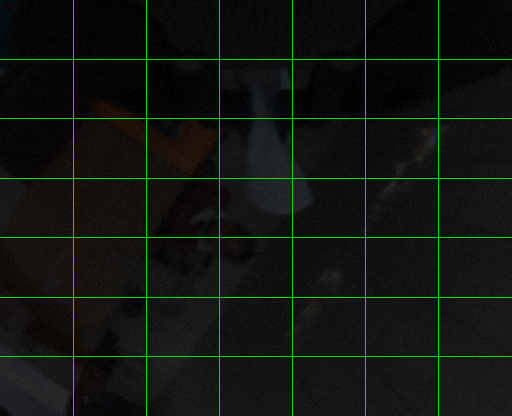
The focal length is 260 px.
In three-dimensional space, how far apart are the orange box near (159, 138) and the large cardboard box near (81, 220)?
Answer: 9.2 inches
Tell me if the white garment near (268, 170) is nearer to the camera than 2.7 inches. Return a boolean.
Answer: False
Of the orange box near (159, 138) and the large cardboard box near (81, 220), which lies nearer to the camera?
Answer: The large cardboard box
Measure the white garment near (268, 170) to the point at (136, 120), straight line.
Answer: 19.1 inches
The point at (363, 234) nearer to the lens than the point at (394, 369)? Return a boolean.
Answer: False
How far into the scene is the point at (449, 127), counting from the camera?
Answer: 81.9 inches
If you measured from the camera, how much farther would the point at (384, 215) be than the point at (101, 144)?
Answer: 76.3 inches
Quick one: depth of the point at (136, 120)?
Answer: 19.7 inches
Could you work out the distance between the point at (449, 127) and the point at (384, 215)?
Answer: 46.5 inches
